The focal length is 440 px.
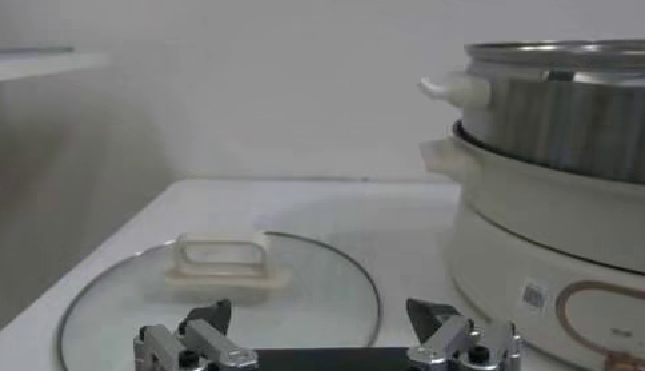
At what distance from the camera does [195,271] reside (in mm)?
387

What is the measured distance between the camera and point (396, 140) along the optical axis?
2.326 ft

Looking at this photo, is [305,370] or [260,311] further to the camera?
[260,311]

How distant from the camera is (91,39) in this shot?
2.234ft

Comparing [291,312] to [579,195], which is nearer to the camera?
[579,195]

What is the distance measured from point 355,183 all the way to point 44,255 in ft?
2.038

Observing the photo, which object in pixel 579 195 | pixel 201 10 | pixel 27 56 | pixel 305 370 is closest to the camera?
pixel 305 370

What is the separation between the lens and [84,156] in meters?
0.746

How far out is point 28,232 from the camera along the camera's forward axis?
0.802m

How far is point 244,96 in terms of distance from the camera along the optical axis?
0.699m

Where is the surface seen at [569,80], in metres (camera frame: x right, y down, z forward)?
(0.152, -0.064, 0.280)

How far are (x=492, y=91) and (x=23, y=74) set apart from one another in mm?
449

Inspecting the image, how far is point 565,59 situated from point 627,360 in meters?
0.198

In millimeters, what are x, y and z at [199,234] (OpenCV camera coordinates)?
(-110, 43, 380)

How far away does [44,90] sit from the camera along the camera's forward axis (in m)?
0.710

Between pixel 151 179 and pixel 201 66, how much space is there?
21.9cm

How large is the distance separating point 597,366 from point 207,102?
607mm

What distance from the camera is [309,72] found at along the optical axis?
0.681m

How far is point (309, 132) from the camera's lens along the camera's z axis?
2.338ft

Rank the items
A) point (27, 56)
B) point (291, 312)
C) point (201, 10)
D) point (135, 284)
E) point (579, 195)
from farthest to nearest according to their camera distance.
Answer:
point (201, 10) → point (27, 56) → point (135, 284) → point (291, 312) → point (579, 195)

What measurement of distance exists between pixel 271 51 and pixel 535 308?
0.513 m

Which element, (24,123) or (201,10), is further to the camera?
(24,123)

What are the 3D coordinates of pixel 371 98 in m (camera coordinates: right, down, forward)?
(0.073, -0.134, 0.689)
